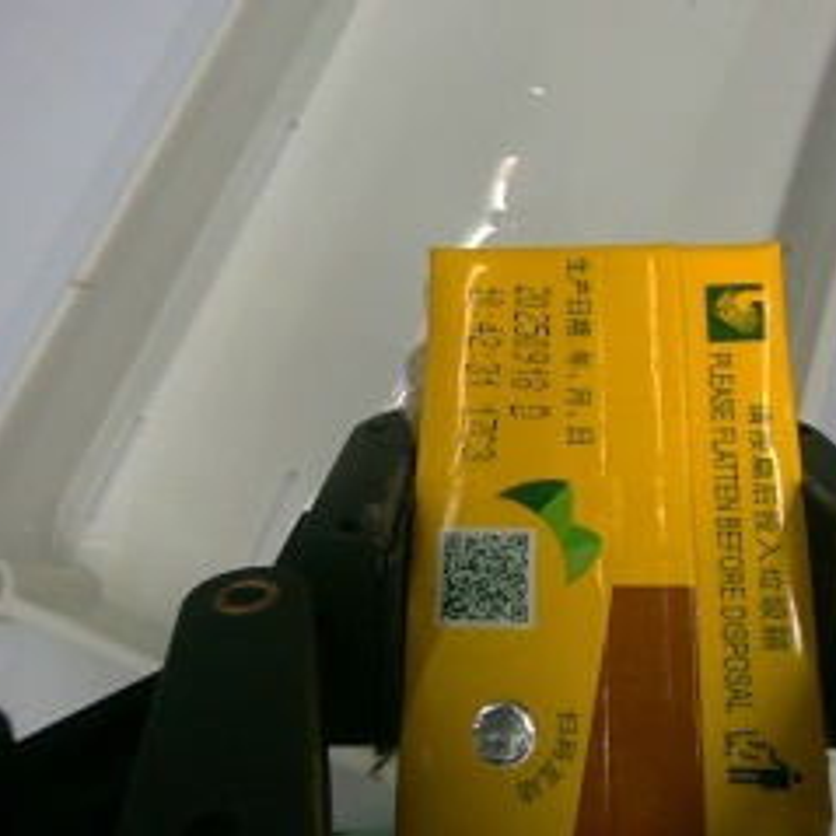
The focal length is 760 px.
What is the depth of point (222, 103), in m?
0.244
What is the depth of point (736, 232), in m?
0.239
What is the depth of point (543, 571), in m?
0.080
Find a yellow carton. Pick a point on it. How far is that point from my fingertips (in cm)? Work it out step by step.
Where the fingertips would meet: at (579, 470), depth: about 11.4 cm
Yellow carton: at (613, 708), depth: about 7.6 cm
Forward = object depth - fingertip depth = 7.6 - 11.4 = -3.8 cm
Right of the fingertips: about 0.0 cm
Down from the fingertips: about 2.1 cm
Total distance = sqrt(forward^2 + right^2 + down^2) = sqrt((-3.8)^2 + 0.0^2 + 2.1^2) = 4.3 cm
